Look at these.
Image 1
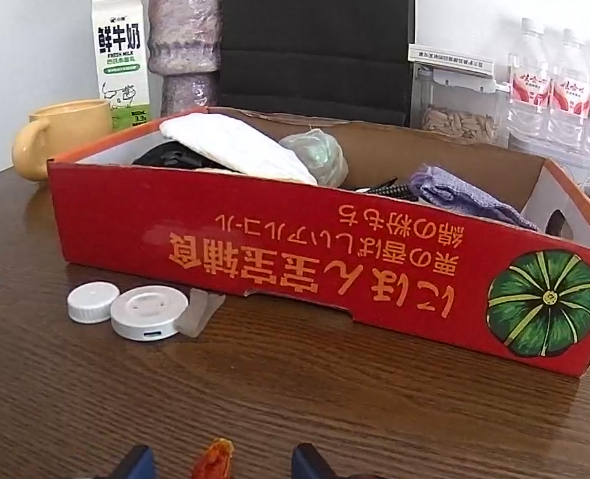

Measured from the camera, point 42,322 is 23.8 cm away.
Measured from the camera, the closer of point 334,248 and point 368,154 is point 334,248.
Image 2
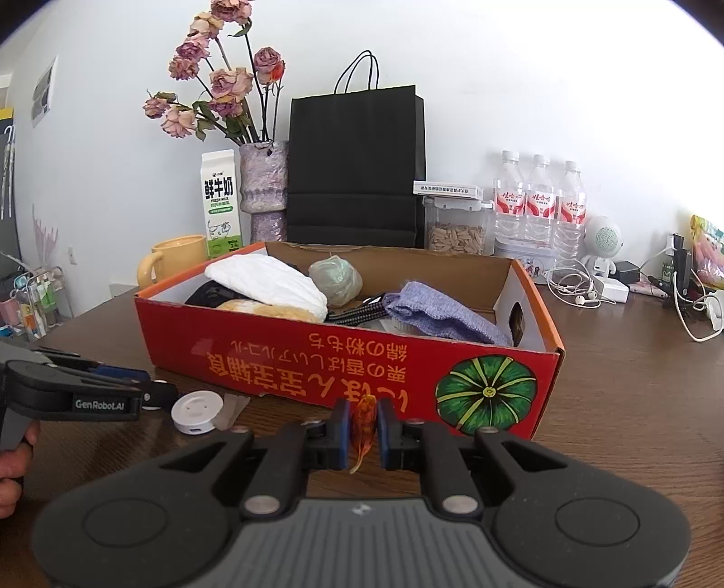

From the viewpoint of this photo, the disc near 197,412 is 21.2 cm away.
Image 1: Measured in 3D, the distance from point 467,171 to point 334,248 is 24.0 cm.
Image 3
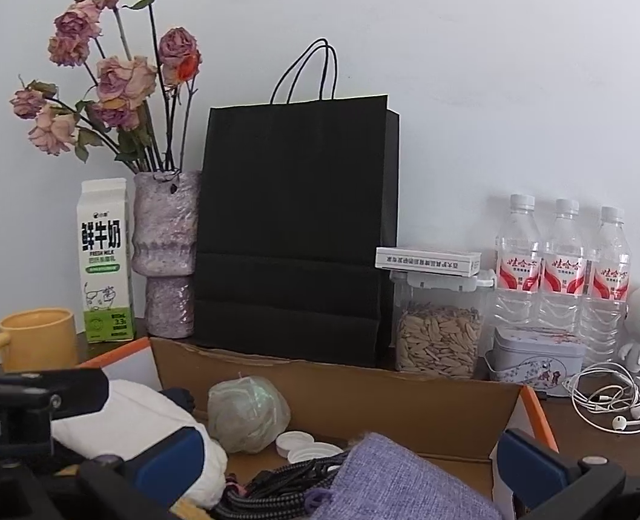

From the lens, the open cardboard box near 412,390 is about 32.3 cm away.
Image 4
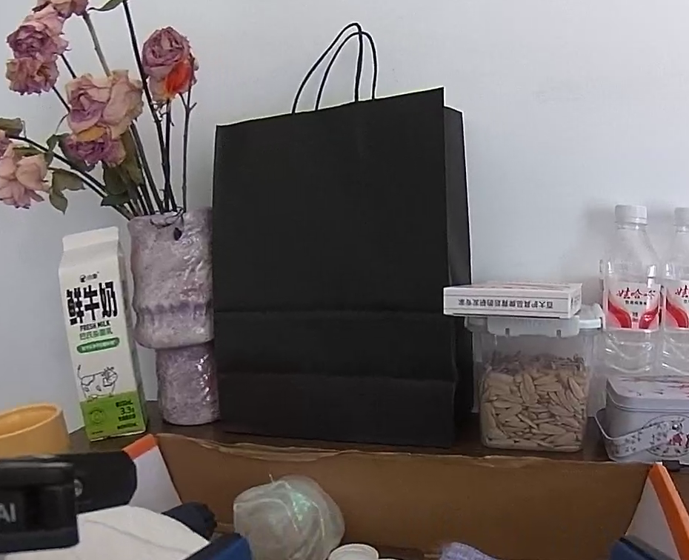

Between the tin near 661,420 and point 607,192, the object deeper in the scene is point 607,192.
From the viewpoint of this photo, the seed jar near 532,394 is 45.2 cm away.
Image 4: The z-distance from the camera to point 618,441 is 40.7 cm.
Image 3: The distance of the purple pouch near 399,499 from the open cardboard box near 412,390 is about 14.5 cm.
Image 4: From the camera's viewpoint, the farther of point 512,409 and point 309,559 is point 512,409.
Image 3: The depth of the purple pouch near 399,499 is 18.2 cm.
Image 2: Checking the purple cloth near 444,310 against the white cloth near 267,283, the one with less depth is the purple cloth.
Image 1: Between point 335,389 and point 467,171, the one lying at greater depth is point 467,171.
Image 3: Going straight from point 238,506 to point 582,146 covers 59.5 cm.
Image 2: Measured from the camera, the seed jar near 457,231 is 53.9 cm away.
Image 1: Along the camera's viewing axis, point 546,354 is 22.4 cm out.
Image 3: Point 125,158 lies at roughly 61.5 cm from the camera.
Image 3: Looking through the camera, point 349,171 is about 52.5 cm away.
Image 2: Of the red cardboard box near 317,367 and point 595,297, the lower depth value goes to the red cardboard box near 317,367.
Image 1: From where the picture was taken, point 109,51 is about 62.8 cm away.
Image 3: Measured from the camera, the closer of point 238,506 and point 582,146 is point 238,506.
